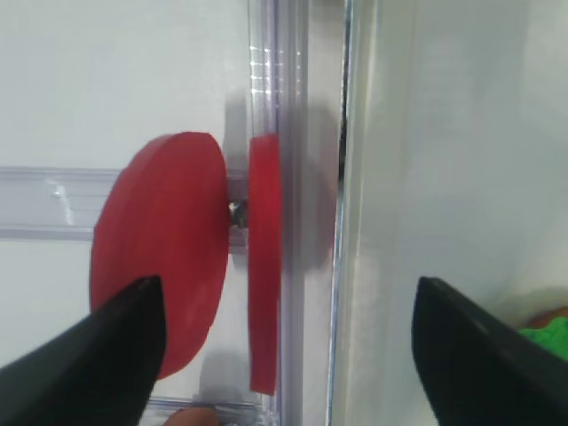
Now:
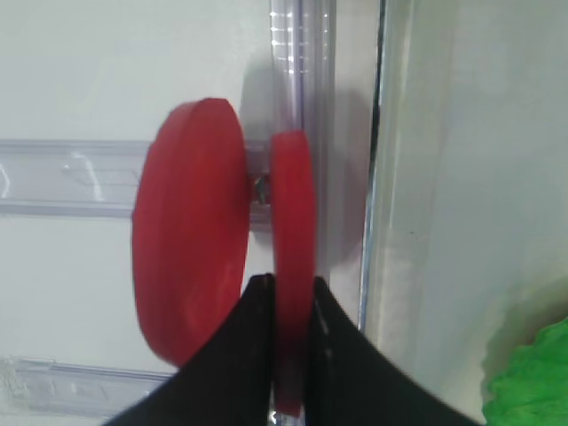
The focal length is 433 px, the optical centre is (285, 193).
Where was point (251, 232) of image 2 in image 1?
[230, 255]
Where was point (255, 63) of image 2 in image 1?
[236, 101]
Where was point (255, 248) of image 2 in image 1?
[233, 271]
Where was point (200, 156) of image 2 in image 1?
[186, 182]
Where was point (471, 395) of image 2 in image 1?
hidden
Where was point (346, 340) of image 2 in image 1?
on the gripper
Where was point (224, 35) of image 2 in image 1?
[209, 76]
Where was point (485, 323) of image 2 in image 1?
hidden
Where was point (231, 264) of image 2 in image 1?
[211, 283]
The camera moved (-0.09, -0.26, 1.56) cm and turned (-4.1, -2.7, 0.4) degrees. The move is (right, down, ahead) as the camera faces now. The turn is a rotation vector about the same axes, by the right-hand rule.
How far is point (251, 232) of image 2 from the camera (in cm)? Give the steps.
In image 1: (230, 255)
Lens distortion: small
With the camera's turn undone = (230, 255) rotated by (4.1, 2.7, -0.4) degrees = (251, 224)
Shift in y = 224 - 232 = -8 px, too small to triangulate
Depth by eye ~ 18.9 cm
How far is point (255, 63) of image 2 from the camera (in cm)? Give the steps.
In image 1: (236, 101)
Lens distortion: small
With the camera's turn undone = (236, 101) rotated by (4.1, 2.7, -0.4) degrees = (255, 69)
Shift in y = 69 - 63 = 6 px, too small to triangulate
Depth by eye ~ 16.0 cm
